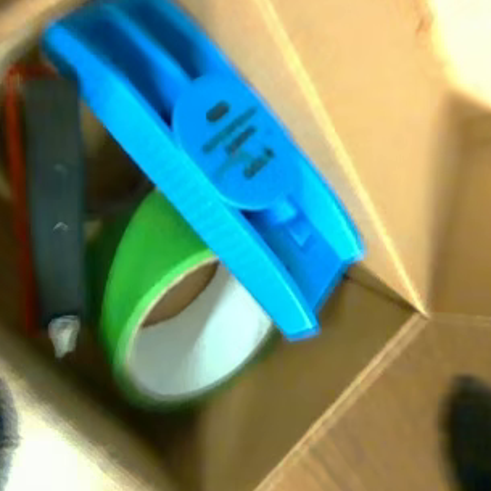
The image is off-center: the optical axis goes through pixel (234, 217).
### camera frame is x right, y up, z backward. where is the green tape roll, in centimetres?
[-2.7, -6.9, -26.3]

